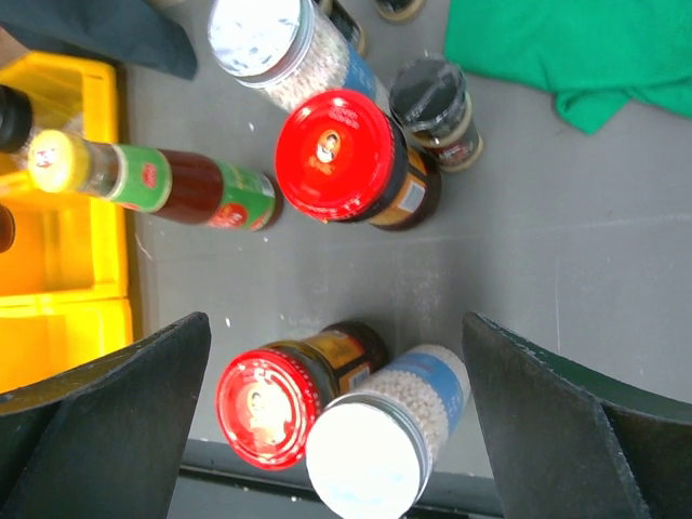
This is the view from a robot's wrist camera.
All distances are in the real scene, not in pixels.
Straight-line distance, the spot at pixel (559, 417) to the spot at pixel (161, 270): 43 cm.
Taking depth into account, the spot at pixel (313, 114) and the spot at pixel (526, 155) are 17 cm apart.
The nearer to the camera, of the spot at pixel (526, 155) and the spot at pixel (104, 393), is the spot at pixel (104, 393).
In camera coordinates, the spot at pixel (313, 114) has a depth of 22 cm.
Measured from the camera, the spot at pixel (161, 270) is 44 cm away.
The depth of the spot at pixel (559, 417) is 8 cm.
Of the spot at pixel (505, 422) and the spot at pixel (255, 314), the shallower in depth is the spot at pixel (505, 422).
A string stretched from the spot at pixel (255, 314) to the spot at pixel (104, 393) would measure 31 cm.
